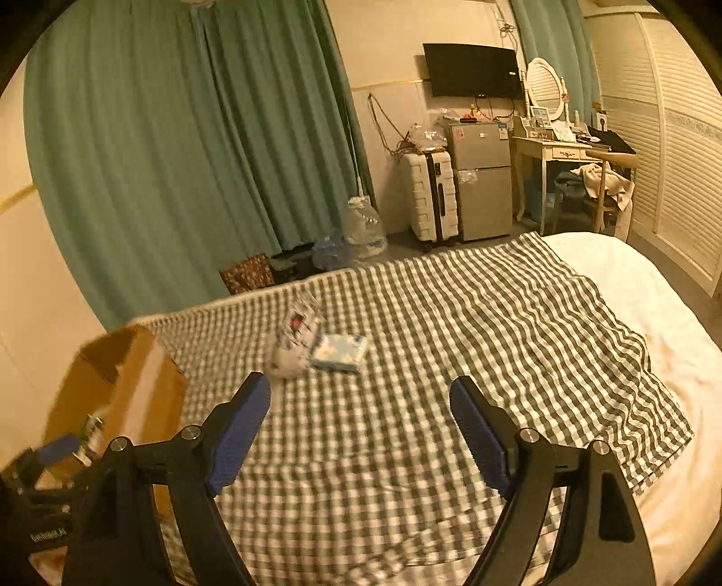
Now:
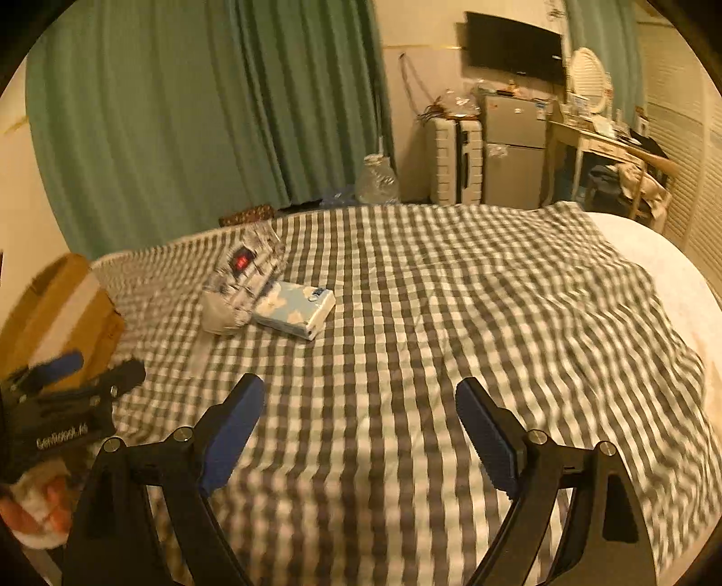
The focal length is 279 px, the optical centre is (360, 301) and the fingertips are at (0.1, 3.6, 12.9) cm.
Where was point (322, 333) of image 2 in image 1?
[365, 366]
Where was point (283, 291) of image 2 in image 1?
[331, 341]
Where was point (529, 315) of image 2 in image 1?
[499, 333]
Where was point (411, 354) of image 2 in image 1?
[426, 370]
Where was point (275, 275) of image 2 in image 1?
[320, 330]
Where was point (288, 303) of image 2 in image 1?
[338, 349]
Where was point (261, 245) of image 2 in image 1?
[307, 309]
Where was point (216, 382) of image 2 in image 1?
[295, 411]
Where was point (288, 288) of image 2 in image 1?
[334, 339]
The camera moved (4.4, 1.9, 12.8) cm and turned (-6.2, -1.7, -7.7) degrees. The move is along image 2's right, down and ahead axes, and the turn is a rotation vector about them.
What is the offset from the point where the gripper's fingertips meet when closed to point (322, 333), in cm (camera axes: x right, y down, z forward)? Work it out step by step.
Same point in image 1: (365, 366)
Lens distortion: small
Without the rotation = (365, 366) rotated by (6.2, 1.7, 7.7) degrees = (367, 336)
Disparity in x = 367 - 322 = 45 px
Pixels from centre = 367 - 360 = 7 px
Depth = (focal length * move right - pixels from centre * move ahead) / disparity = (279 * 4.4 - 7 * 12.8) / 45 = (1227.6 - 89.6) / 45 = 1138 / 45 = 25.3 cm
Right of the camera = (x - centre x) * depth / focal length = (322 - 360) * 25.3 / 279 = -3.4 cm
Down from the camera = (y - centre y) * depth / focal length = (333 - 301) * 25.3 / 279 = 2.9 cm
From the fingertips = (right, down, depth) - fingertips = (-3.4, 2.9, 25.3) - (0.1, 3.6, 12.9) = (-3.5, -0.7, 12.4) cm
Between the fingers? no
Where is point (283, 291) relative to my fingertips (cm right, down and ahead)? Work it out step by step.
Same point in image 1: (331, 341)
Lens distortion: small
Without the rotation = (331, 341) rotated by (6.2, 1.7, 7.7) degrees = (337, 307)
Disparity in x = 337 - 283 = 54 px
Pixels from centre = 337 - 360 = -23 px
Depth = (focal length * move right - pixels from centre * move ahead) / disparity = (279 * 4.4 - (-23) * 12.8) / 54 = (1227.6 - (-294.4)) / 54 = 1522 / 54 = 28.2 cm
Right of the camera: about -8.0 cm
Down from the camera: about -1.1 cm
From the fingertips = (right, down, depth) - fingertips = (-8.0, -1.1, 28.2) - (0.1, 3.6, 12.9) = (-8.1, -4.7, 15.3) cm
Between the fingers? no
